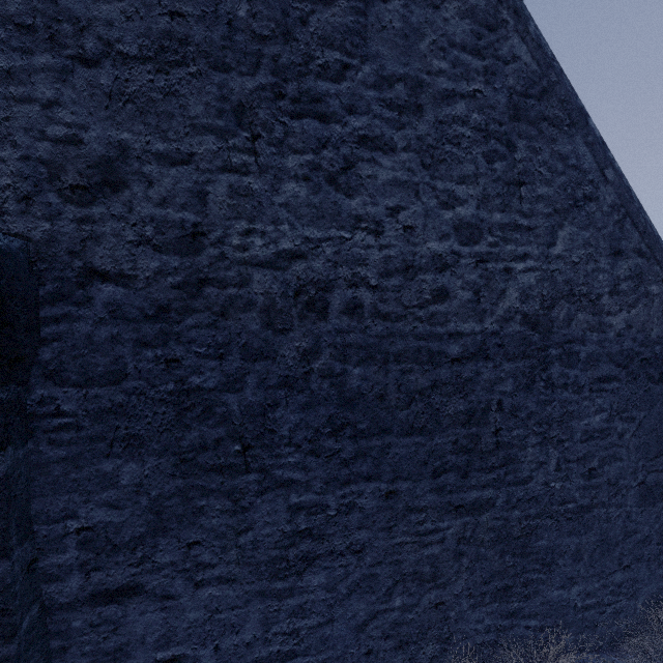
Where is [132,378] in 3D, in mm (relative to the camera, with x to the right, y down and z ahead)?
(-1139, 269, 1893)

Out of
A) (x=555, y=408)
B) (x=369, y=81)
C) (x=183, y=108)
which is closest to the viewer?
(x=183, y=108)

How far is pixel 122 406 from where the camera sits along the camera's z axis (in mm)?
1893

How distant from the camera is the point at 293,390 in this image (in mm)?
2141

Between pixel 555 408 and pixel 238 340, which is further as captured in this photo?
pixel 555 408

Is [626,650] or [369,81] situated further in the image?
[626,650]

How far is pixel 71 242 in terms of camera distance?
1.75 m

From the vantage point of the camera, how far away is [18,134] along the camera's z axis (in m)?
1.65

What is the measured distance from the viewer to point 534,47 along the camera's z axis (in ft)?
7.75

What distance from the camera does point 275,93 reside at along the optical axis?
1941 millimetres

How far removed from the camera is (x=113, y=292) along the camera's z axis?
1.83 meters

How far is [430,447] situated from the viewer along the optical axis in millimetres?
2443

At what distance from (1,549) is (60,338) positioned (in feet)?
3.41

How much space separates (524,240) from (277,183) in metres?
1.85

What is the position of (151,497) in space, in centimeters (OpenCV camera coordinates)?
(-107, 99, 197)

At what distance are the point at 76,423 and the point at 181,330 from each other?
29.6 inches

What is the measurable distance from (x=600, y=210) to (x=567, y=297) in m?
0.74

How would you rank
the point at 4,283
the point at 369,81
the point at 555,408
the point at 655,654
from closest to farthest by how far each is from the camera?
the point at 4,283 → the point at 369,81 → the point at 555,408 → the point at 655,654

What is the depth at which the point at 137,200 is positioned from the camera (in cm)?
180

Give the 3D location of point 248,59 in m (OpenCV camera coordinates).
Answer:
(-0.48, -1.55, 1.89)

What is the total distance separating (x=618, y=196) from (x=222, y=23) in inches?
123

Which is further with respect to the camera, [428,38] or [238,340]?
[428,38]

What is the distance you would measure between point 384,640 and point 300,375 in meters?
2.12
